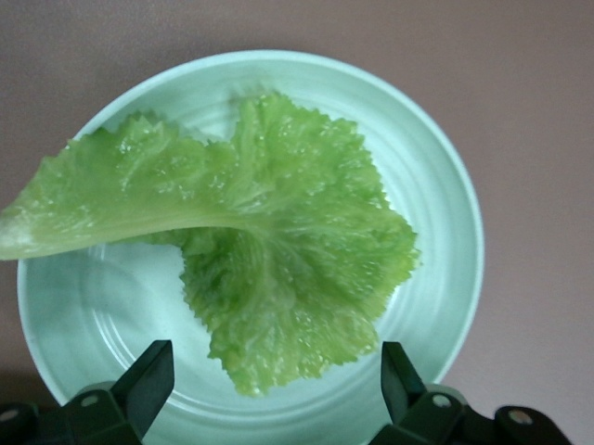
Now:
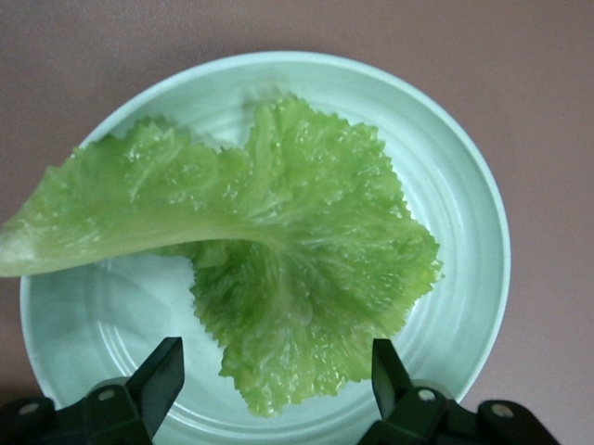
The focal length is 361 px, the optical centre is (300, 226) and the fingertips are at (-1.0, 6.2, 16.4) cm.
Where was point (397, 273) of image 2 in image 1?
[378, 261]
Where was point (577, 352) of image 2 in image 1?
[552, 338]
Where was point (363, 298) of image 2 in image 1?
[345, 286]
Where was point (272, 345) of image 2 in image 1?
[257, 328]
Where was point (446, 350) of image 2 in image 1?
[426, 335]
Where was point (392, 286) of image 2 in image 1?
[373, 273]
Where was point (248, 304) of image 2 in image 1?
[235, 290]
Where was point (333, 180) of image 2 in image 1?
[315, 172]
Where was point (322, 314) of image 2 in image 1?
[306, 300]
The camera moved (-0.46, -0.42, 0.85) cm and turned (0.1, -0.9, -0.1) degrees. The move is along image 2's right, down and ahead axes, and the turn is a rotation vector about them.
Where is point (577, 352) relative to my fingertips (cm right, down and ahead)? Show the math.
Match in image 1: (552, 338)
Lens distortion: small
Corrected for the turn = (552, 338) rotated by (-0.1, 0.9, 0.1) degrees = (560, 340)
Shift in x = 560 - 577 = -17 px
Pixels from centre = 560 - 300 = 260 px
Depth = (focal length · move right - pixels from centre · move ahead) / shift = (361 · (-0.46) - 260 · 0.85) / (-17) = (-166.06 - 221) / (-17) = -387.06 / (-17) = 22.8 cm
Right of the camera ≈ 17.7 cm
Down from the camera ≈ 8.1 cm
Offset = (right, down, depth) - fingertips = (17.7, 8.1, 22.8) - (-1.0, 6.2, 16.4) = (18.7, 1.9, 6.4) cm
Between the fingers? no
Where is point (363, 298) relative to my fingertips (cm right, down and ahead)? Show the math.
Match in image 1: (345, 286)
Lens distortion: small, but the point shifts too little to triangulate reliably
Depth by eye ≈ 16.0 cm
Right of the camera = (x - centre x) · depth / focal length = (363 - 300) · 16.0 / 361 = 2.8 cm
Down from the camera = (y - centre y) · depth / focal length = (298 - 226) · 16.0 / 361 = 3.2 cm
Offset = (right, down, depth) - fingertips = (2.8, 3.2, 16.0) - (-1.0, 6.2, 16.4) = (3.8, -3.0, -0.4) cm
Between the fingers? no
